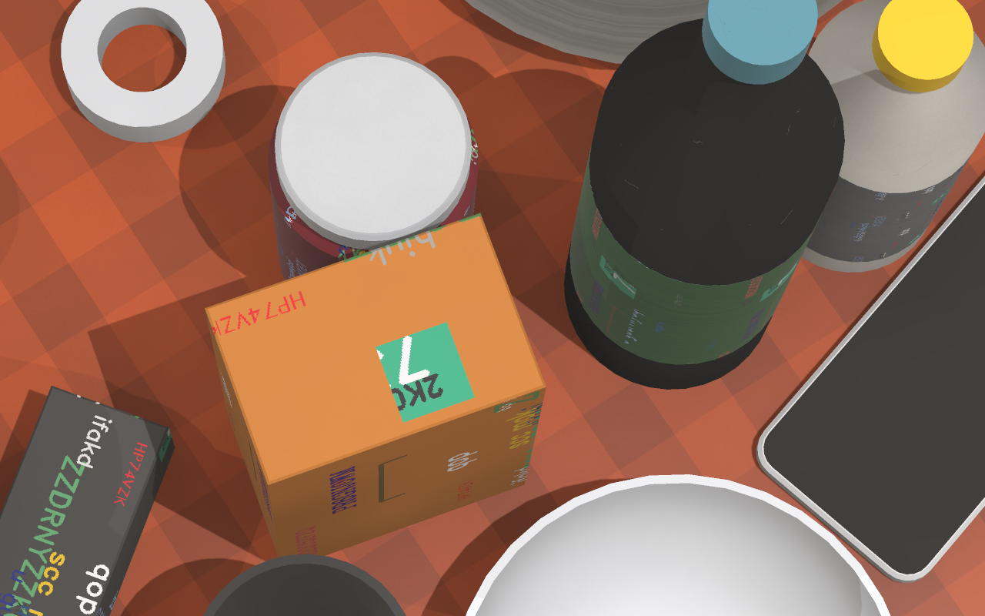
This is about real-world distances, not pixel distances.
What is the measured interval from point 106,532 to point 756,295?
23.9cm

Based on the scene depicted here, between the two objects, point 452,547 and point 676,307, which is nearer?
point 676,307

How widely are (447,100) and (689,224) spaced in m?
0.114

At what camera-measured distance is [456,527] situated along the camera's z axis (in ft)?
3.837

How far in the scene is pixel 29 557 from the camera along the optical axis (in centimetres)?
112.6

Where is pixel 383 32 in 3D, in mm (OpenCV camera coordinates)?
(-40, -101, 1213)

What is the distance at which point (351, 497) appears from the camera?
3.536 feet

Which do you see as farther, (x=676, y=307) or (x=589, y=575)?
(x=589, y=575)

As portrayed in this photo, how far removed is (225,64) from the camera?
1208 millimetres

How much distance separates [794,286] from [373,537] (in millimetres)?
177

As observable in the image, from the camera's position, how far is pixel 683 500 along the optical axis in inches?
44.63

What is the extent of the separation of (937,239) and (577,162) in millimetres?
133

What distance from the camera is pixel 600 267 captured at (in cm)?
108.5

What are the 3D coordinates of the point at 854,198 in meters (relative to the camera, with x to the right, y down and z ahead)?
(0.121, -0.037, 1.109)

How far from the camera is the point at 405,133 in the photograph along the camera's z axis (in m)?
1.067

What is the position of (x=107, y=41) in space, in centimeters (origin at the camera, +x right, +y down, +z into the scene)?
(-14.0, -9.7, 120.4)

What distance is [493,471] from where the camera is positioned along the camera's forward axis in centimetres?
112.6

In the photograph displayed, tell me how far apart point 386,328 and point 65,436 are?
16.6 centimetres

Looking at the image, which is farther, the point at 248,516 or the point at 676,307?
the point at 248,516

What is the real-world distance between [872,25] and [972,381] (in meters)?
0.173

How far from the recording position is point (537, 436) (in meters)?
1.178
